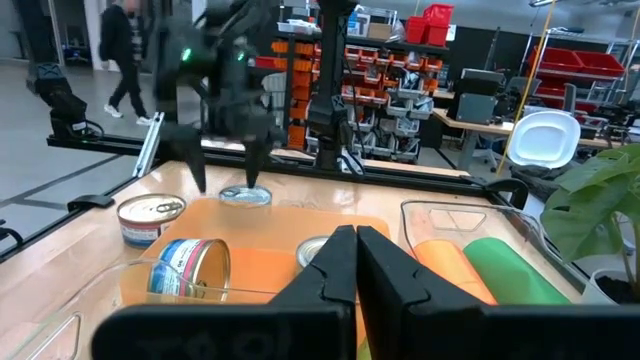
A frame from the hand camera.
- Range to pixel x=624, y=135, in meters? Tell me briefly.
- In camera coordinates, pixel x=624, y=135 has a depth of 1.949m.
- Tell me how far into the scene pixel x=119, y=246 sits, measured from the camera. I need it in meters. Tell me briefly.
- Pixel x=119, y=246 sits 0.411m from the camera.
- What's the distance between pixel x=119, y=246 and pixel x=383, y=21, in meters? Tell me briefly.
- Measured point to point, pixel x=119, y=246 and pixel x=383, y=21 are 2.287m apart.
